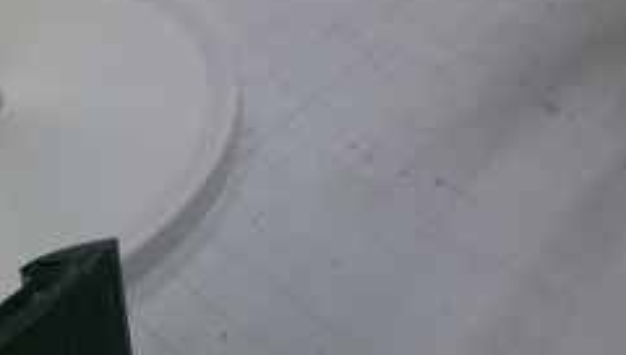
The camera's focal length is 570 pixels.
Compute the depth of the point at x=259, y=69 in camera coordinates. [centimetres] 27.2 cm.
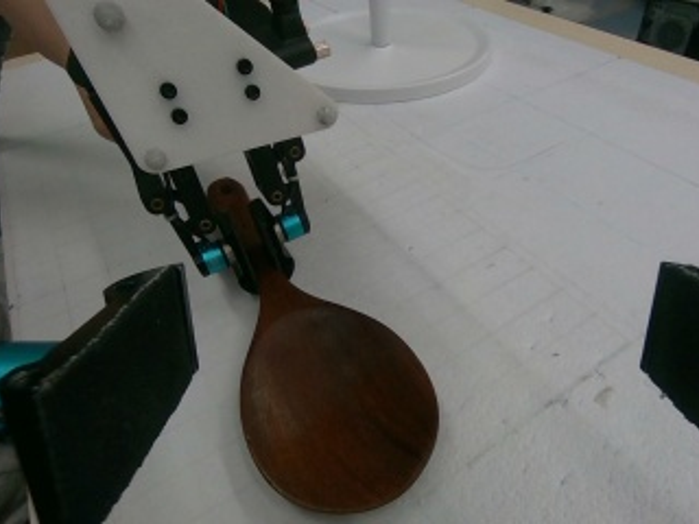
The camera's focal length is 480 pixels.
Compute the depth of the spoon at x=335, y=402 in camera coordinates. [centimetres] 18.2 cm.
